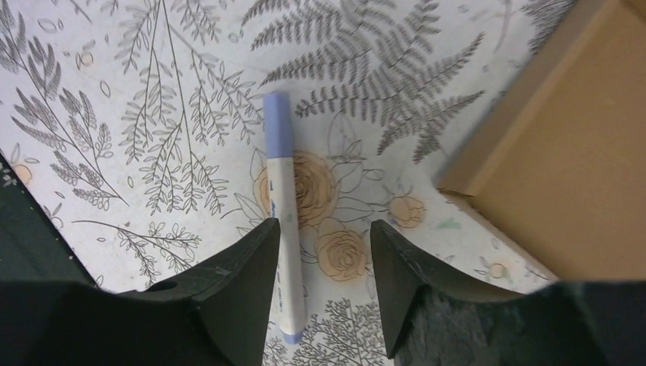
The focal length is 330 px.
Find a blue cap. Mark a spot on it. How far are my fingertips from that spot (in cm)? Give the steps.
Where the fingertips would meet: at (324, 227), depth: about 14.9 cm
Blue cap: at (279, 137), depth: about 15.6 cm
Forward = object depth - fingertip depth = 15.6 - 14.9 = 0.7 cm
Right of the fingertips: about -2.1 cm
Down from the fingertips: about -4.2 cm
Straight-line distance = sqrt(forward^2 + right^2 + down^2) = sqrt(0.7^2 + (-2.1)^2 + (-4.2)^2) = 4.7 cm
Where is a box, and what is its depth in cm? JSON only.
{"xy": [545, 175], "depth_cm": 16.6}
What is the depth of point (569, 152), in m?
0.166
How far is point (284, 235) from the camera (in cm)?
15.9
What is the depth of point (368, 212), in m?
0.168
